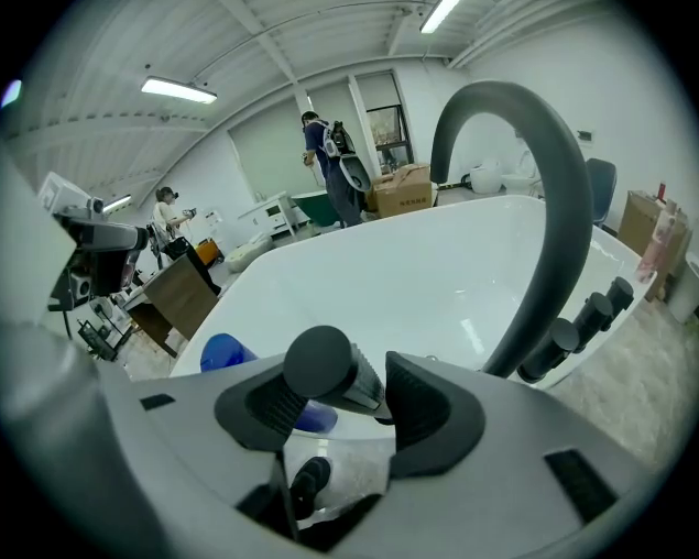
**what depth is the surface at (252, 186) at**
297.3 centimetres

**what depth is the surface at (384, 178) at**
240.4 centimetres

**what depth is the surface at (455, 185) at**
283.1 centimetres

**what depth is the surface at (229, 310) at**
55.3 centimetres

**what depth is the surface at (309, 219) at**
326.3 centimetres

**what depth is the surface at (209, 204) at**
296.2 centimetres

